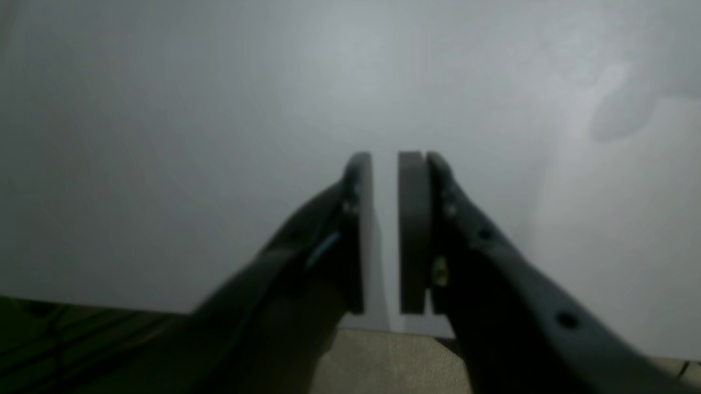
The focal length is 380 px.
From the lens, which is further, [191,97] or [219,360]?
[191,97]

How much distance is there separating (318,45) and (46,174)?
0.526ft

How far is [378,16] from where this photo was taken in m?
0.17

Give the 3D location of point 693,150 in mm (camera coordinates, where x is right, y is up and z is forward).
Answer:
(138, 19, 137)

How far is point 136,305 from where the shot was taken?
0.666 ft

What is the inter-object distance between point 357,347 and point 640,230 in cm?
87.8

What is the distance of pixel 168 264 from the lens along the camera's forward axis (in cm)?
19.8

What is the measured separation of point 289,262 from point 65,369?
0.55 m

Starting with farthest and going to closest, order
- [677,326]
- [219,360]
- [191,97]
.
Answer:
[191,97] → [677,326] → [219,360]

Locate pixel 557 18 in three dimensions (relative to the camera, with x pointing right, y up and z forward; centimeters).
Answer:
(8.6, 7.5, 14.8)

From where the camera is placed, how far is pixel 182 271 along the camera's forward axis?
0.20m

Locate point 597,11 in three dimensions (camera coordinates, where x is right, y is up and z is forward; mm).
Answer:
(102, 76, 144)

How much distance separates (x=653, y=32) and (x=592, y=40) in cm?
2.4

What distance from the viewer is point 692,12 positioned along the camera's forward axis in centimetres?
13.5

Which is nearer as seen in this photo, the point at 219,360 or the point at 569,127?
the point at 219,360

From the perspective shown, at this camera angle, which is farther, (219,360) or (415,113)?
(415,113)

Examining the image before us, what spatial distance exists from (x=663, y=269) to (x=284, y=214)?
166 mm

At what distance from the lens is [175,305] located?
19.8cm

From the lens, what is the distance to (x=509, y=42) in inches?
6.03

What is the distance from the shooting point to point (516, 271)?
0.07 m

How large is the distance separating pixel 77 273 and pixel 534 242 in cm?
22.7

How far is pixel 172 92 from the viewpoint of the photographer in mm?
194

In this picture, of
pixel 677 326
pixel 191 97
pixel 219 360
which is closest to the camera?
pixel 219 360
